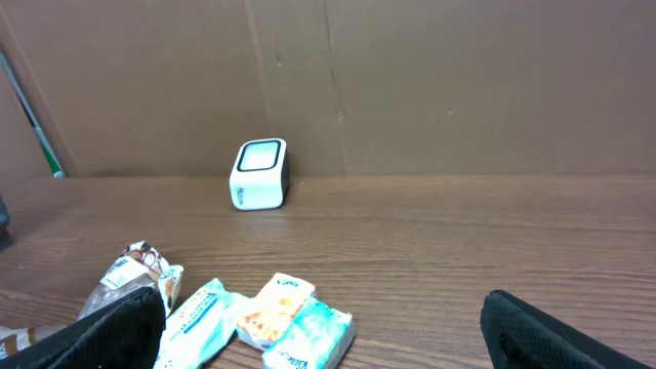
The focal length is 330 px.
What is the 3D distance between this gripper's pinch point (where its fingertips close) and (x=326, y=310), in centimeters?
22.4

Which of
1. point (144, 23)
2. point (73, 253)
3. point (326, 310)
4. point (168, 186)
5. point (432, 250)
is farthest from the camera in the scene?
point (168, 186)

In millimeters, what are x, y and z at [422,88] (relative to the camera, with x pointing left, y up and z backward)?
(-164, 159, -557)

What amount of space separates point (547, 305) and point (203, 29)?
67.4cm

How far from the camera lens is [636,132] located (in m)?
0.501

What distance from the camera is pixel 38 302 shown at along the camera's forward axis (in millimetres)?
415

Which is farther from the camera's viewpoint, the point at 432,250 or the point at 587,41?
the point at 587,41

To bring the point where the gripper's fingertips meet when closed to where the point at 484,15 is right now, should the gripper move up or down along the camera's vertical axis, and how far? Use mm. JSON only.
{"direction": "up", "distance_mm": 283}

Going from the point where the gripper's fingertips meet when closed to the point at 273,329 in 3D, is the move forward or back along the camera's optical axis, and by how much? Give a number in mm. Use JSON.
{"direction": "forward", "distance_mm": 205}

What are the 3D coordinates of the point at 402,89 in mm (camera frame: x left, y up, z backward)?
(-132, 160, -567)

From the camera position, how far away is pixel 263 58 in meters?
0.613

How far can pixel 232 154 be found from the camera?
0.727 metres

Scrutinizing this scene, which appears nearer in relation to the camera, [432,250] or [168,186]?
[432,250]

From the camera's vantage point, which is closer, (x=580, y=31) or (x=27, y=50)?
(x=580, y=31)

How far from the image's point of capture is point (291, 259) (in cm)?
43.2

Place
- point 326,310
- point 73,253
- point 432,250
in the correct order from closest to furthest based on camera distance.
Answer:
point 326,310, point 432,250, point 73,253

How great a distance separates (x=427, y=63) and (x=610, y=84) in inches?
10.33

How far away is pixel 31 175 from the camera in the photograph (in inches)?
35.35

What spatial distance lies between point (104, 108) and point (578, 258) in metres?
0.942

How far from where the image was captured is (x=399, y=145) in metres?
0.611

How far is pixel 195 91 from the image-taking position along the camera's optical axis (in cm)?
68.5

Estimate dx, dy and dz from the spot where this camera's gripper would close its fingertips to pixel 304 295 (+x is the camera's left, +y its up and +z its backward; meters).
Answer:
(0.020, -0.078, -0.239)

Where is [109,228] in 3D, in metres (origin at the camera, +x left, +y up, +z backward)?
(0.379, -0.079, -0.579)

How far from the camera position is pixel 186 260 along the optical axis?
459 millimetres

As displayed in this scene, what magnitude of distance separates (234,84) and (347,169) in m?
0.280

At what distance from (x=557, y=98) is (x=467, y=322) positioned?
1.306 feet

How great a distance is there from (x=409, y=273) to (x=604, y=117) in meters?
0.406
